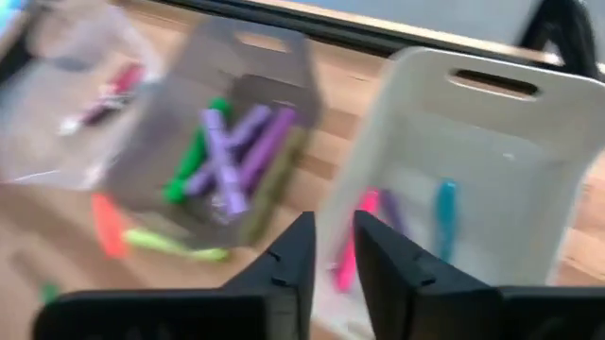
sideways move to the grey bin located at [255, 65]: 70 millimetres left
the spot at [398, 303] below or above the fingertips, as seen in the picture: below
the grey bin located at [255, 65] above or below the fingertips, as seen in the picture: above
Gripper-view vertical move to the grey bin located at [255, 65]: up
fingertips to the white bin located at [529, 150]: 215 millimetres
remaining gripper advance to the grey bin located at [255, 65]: 260 millimetres
